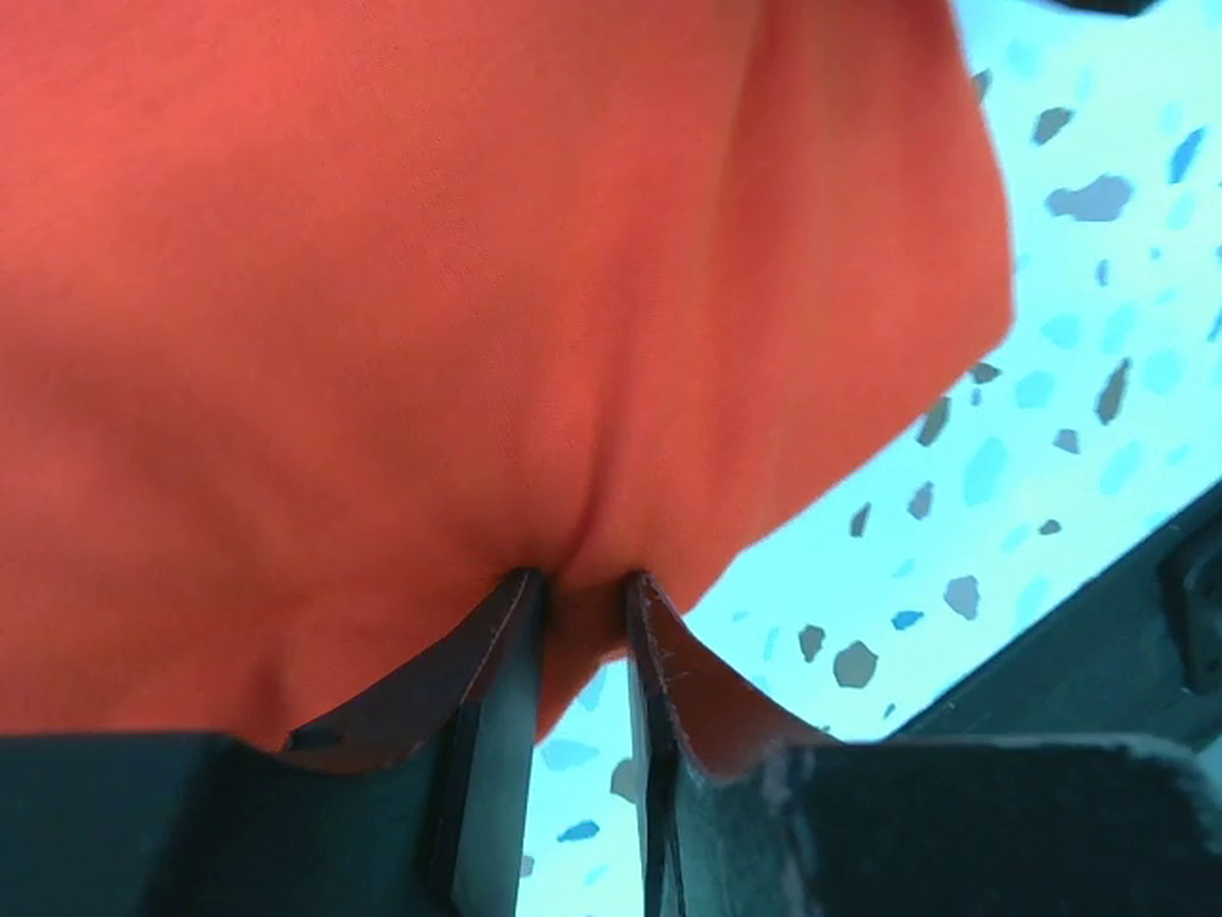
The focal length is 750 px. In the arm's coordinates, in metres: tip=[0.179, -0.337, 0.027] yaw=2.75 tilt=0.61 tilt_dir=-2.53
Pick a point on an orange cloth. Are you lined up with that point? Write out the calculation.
Orange cloth: at (401, 300)
Spot straight below the gripper: (579, 584)
Gap right in the picture ≈ -0.030 m
Gap up in the picture ≈ 0.057 m
Picture right, in the arm's axes = (cos(yaw), sin(yaw)) = (cos(2.75), sin(2.75)) = (-0.924, 0.382)
Picture up, in the arm's axes = (-sin(yaw), cos(yaw)) = (-0.382, -0.924)
Move = gap right · picture right + gap up · picture up = -0.030 · (-0.924, 0.382) + 0.057 · (-0.382, -0.924) = (0.006, -0.064) m
New position = tip + move = (0.179, -0.337) + (0.006, -0.064) = (0.185, -0.401) m
Distance to move = √(0.006² + (-0.064)²) = 0.064 m
Lined up (within 0.02 m)? 0.064 ≥ 0.02, so no
